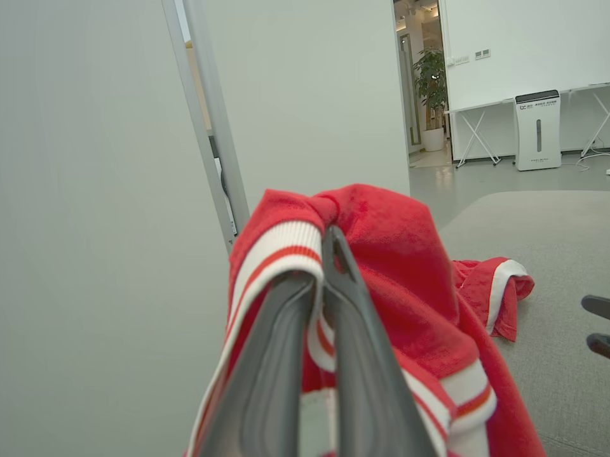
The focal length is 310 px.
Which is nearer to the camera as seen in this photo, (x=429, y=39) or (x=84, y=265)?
(x=84, y=265)

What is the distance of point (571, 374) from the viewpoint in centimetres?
37.9

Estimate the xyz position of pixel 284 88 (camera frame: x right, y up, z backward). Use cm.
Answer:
(-5.3, 37.9, -83.0)

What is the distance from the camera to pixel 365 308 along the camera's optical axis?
0.231 feet

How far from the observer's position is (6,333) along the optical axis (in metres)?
0.43

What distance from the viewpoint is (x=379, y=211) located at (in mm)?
105

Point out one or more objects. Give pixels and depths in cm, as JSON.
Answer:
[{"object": "jersey", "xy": [396, 266], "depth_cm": 10.2}]

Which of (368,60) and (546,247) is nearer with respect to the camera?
(546,247)

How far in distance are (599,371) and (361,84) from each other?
3.377 feet

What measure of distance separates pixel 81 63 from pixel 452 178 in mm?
3334

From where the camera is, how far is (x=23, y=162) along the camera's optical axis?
44.0 centimetres

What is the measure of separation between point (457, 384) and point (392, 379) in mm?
56

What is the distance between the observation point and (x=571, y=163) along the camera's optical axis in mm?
2843

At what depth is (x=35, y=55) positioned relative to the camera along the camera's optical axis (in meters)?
0.44

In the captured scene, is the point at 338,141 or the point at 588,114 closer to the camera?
the point at 338,141

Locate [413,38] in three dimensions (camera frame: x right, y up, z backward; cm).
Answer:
(148.1, 258.4, -408.5)

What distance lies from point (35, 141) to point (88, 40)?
0.618ft

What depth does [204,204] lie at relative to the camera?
0.67m
